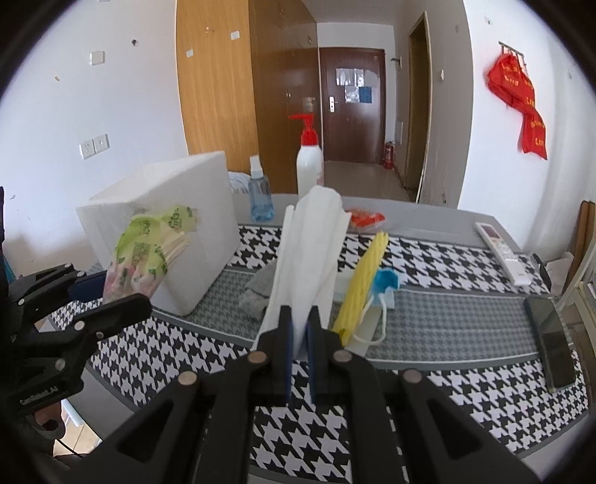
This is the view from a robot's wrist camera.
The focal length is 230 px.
The white pump bottle at (310, 164) has a depth from the camera of 0.337 m.
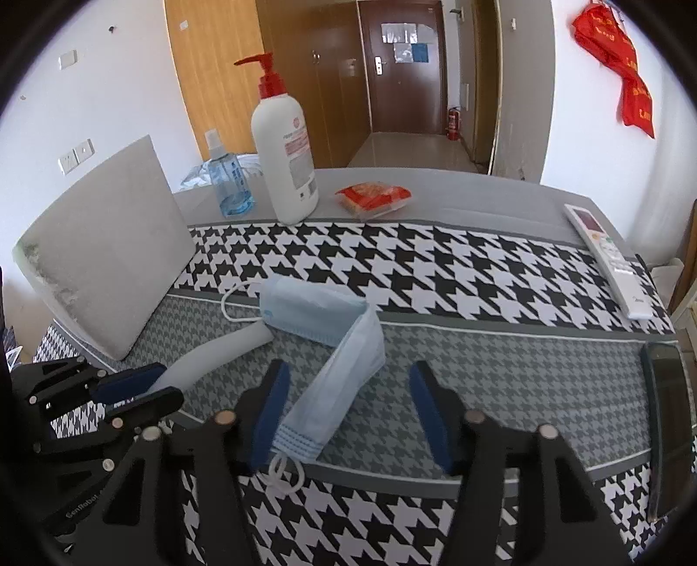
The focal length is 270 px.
The cloth at (479, 270) has a depth from the camera of 0.216 m.
